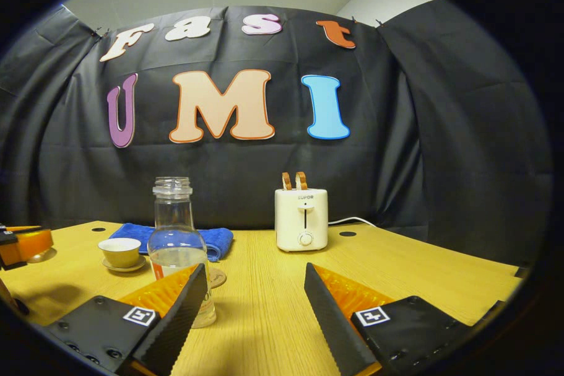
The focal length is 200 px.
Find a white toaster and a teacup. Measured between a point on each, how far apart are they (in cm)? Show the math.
White toaster: pixel (302, 218), depth ≈ 44.6 cm
Teacup: pixel (122, 253), depth ≈ 27.5 cm
Gap across the image ≈ 35.3 cm
Depth gap = 44.6 - 27.5 = 17.1 cm
Straight-line distance = sqrt(gap across the image^2 + depth gap^2) = sqrt(35.3^2 + 17.1^2) = 39.2 cm
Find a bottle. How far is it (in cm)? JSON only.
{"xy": [177, 242], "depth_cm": 16.5}
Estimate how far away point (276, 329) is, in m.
0.173
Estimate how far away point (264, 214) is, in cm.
70.1
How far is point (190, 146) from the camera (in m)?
0.662
